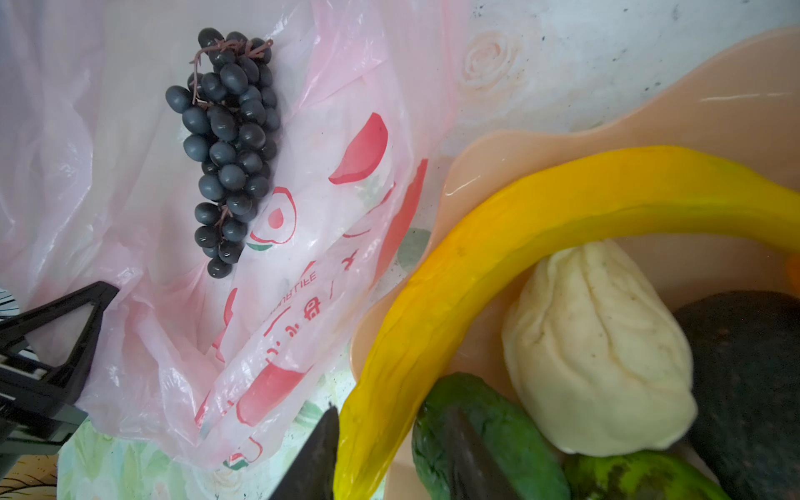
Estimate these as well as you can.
**Question:** Distance from the jaw tips to the banana at <540, 224> along the approach axis?
[A] 37 millimeters
[B] 78 millimeters
**Answer:** [A] 37 millimeters

**Question:** Determine the left-right offset of the banana at <540, 224> from the fingertips.
[A] left: 54 millimeters
[B] right: 54 millimeters
**Answer:** [B] right: 54 millimeters

**Question:** tell me up or down in the wrist image to point at the banana at <540, 224>
[A] down
[B] up
**Answer:** [B] up

